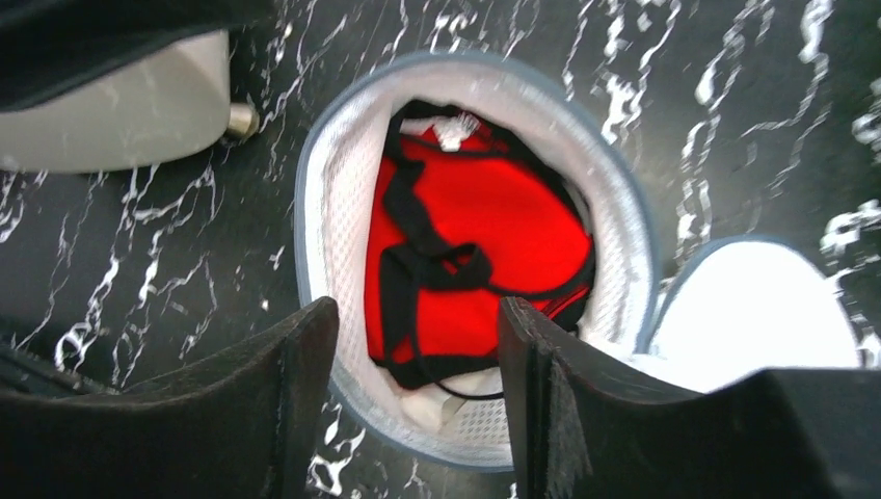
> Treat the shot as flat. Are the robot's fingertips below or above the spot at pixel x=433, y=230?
below
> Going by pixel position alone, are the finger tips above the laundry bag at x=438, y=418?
yes
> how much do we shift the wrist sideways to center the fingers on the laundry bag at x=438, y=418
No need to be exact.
7 millimeters right
